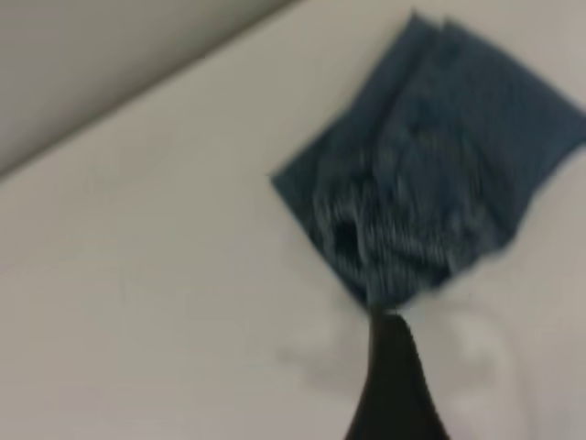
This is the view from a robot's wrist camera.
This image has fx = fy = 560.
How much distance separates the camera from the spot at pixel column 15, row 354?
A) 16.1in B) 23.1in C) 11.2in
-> B
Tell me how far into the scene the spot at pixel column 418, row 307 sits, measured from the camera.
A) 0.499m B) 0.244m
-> A
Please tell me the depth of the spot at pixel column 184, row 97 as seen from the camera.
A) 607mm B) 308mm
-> A
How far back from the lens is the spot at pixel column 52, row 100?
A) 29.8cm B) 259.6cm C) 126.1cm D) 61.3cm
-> D
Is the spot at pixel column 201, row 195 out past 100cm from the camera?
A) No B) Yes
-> A
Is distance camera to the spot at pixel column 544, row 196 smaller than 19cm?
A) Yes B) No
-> B
